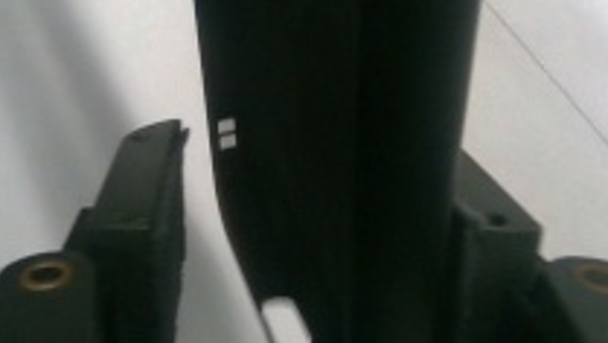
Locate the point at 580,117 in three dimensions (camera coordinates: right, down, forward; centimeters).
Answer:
(8.6, -1.7, 21.1)

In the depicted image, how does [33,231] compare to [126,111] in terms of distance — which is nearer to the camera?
[33,231]

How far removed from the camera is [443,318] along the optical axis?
0.264ft

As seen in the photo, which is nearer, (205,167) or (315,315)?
(315,315)

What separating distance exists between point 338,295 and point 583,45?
0.601ft

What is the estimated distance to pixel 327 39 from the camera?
6.1cm

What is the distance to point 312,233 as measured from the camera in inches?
3.17

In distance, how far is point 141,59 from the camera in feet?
0.709

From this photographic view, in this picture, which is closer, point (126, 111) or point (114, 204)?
point (114, 204)

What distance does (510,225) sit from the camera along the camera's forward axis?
0.077 m

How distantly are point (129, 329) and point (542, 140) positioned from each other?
164mm

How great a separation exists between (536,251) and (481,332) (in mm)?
12

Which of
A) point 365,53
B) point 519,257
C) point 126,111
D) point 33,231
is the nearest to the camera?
point 365,53

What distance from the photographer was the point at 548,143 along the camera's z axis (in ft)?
0.677

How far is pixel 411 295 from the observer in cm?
7.1

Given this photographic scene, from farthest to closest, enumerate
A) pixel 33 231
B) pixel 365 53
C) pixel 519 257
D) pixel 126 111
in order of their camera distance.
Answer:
pixel 126 111 → pixel 33 231 → pixel 519 257 → pixel 365 53

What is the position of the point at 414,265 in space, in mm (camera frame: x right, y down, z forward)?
(11, 10, 69)

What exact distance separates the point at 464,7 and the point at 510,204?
0.034 m

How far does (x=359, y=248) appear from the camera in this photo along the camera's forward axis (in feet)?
0.221

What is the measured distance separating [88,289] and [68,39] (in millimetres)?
175

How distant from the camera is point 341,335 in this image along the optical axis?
0.077m

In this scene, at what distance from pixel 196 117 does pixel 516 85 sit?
10.5 cm

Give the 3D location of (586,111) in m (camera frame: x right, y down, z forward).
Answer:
(0.088, -0.019, 0.212)
